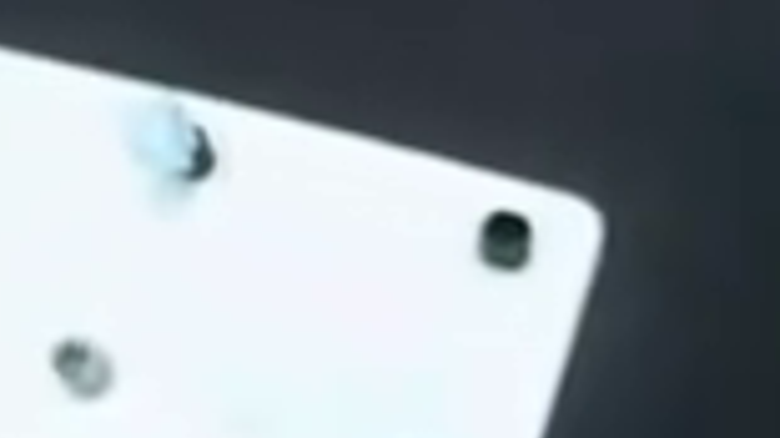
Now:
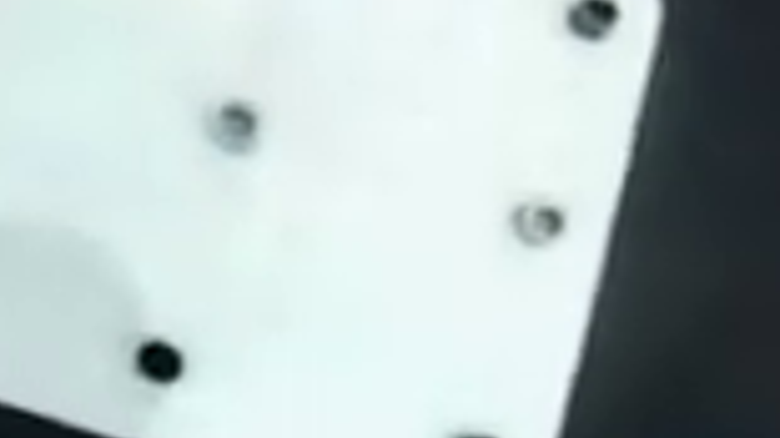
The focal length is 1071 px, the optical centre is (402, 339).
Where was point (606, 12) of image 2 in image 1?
[518, 234]
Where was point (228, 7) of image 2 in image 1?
[92, 242]
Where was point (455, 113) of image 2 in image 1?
[327, 355]
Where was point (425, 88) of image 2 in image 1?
[295, 328]
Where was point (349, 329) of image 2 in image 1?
out of view
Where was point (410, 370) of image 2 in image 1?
out of view
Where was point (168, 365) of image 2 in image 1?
out of view
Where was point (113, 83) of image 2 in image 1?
out of view
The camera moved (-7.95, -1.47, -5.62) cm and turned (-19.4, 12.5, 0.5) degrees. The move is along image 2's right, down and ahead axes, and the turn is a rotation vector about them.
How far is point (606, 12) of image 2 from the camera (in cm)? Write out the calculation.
Same point in image 1: (518, 234)
Lens distortion: too large to triangulate
Depth by eye ≈ 27.5 cm
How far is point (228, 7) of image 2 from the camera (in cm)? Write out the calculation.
Same point in image 1: (92, 242)
Lens distortion: too large to triangulate
Depth by eye ≈ 26.2 cm
